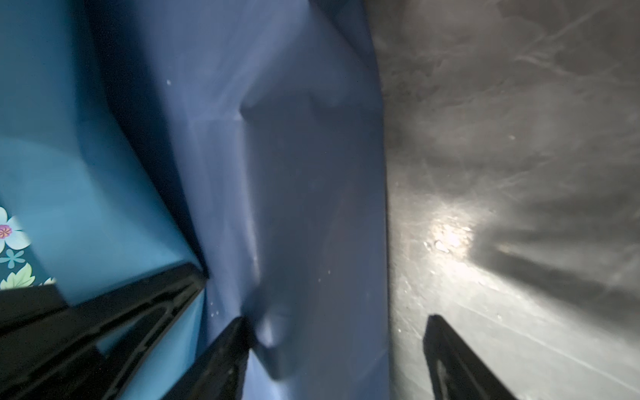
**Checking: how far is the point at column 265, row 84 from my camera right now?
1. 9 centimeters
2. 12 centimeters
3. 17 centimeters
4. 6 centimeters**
4

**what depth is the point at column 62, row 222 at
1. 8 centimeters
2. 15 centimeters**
1

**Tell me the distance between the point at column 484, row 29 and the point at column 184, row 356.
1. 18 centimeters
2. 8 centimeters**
1

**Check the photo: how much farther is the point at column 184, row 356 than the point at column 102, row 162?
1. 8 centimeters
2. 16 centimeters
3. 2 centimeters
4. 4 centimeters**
4

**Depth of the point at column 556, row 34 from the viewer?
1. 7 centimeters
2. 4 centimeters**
1

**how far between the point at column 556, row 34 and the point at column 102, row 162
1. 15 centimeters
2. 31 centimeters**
1

